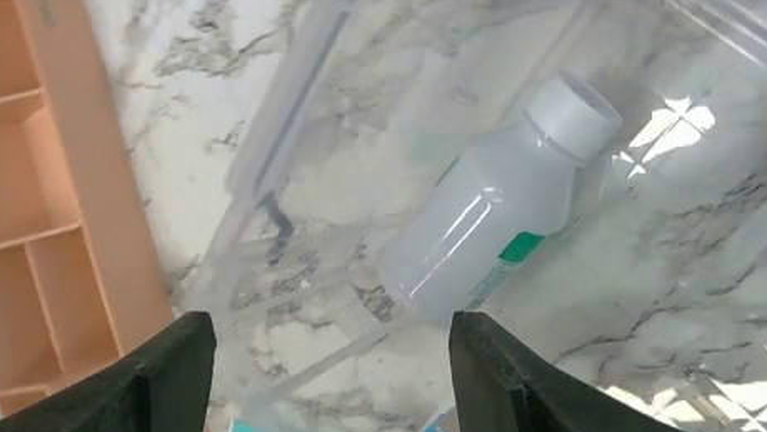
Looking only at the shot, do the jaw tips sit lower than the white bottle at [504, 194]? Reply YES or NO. YES.
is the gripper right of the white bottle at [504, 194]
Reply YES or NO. NO.
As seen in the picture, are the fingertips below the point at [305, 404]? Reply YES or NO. NO.
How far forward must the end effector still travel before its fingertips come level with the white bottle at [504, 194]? Roughly 7.1 centimeters.
